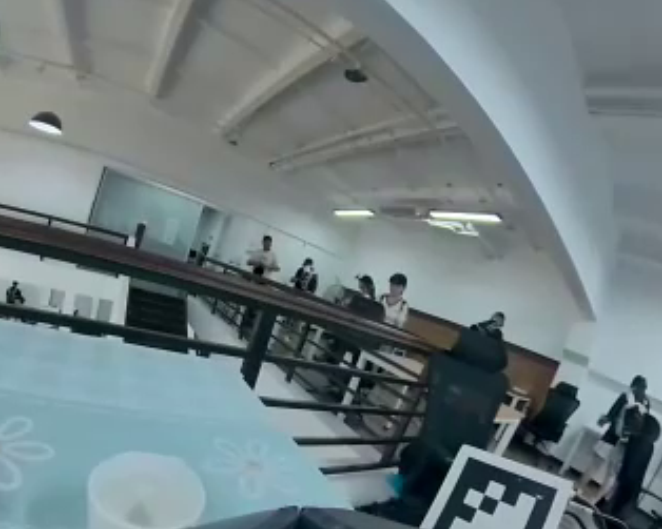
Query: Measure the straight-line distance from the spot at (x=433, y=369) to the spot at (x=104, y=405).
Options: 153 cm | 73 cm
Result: 153 cm
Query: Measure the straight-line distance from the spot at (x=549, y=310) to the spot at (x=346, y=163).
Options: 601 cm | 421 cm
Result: 421 cm
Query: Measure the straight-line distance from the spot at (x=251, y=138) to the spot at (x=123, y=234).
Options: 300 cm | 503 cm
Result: 300 cm
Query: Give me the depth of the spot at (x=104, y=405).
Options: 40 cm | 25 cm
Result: 40 cm
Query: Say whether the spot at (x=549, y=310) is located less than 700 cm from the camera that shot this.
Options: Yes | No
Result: Yes
